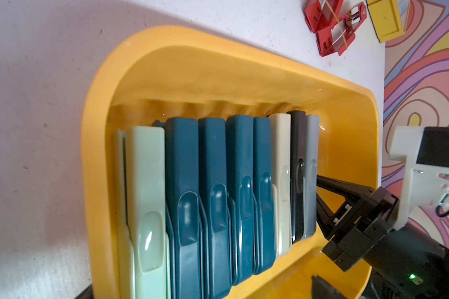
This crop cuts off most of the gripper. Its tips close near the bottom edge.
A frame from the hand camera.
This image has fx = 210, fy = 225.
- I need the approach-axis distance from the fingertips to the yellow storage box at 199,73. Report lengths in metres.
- That'd be 0.075 m.
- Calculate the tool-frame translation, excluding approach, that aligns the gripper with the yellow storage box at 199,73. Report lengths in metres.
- Move the gripper 0.005 m left and 0.083 m up.
